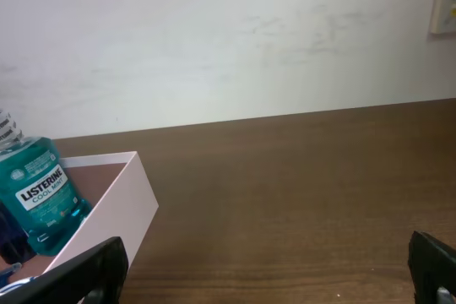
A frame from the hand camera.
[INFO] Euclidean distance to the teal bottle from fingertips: 32 cm
